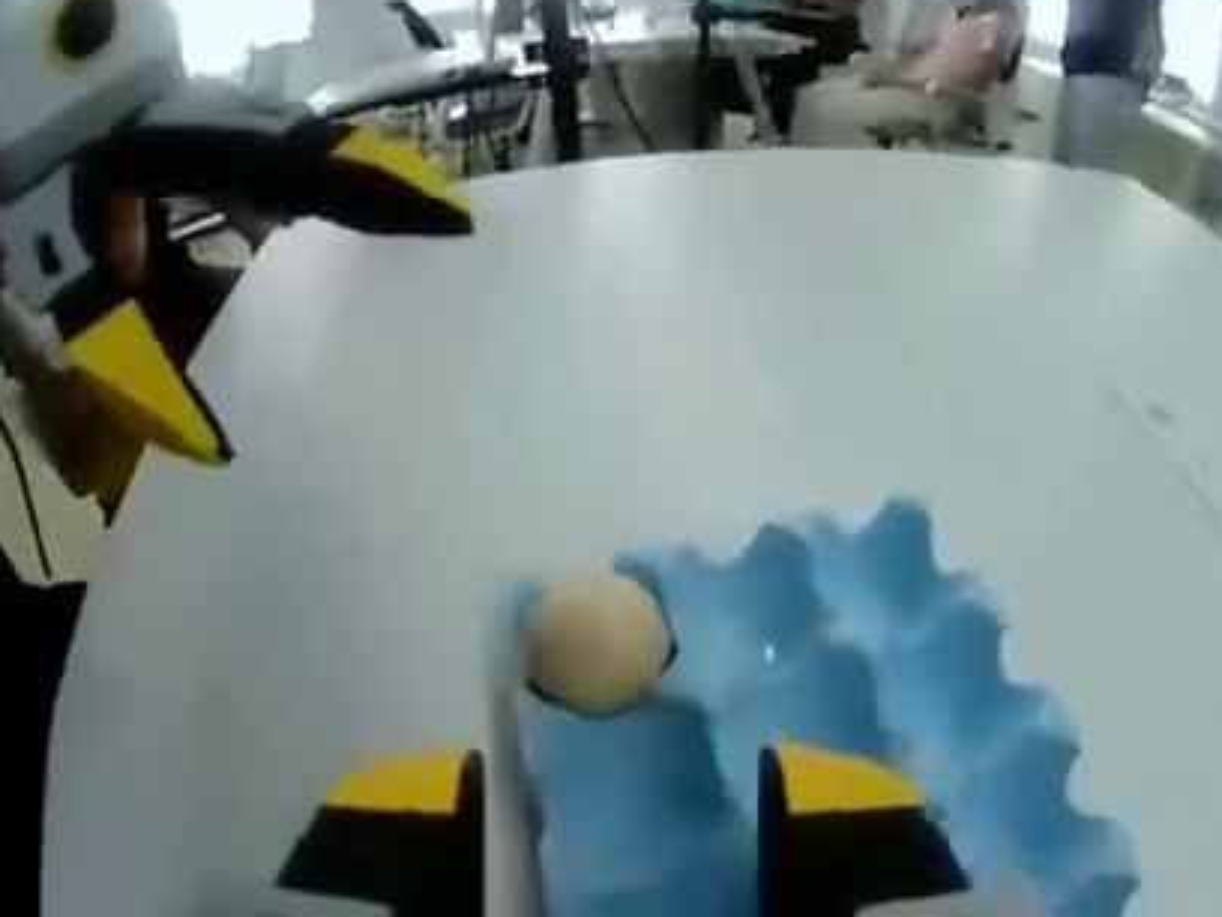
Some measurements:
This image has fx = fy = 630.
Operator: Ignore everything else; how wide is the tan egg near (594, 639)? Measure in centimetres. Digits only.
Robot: 4.1
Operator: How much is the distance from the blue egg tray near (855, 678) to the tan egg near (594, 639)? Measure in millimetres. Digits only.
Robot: 72
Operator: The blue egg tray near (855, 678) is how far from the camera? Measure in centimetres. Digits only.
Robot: 15.7
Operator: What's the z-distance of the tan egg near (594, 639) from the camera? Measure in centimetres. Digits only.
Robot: 15.3
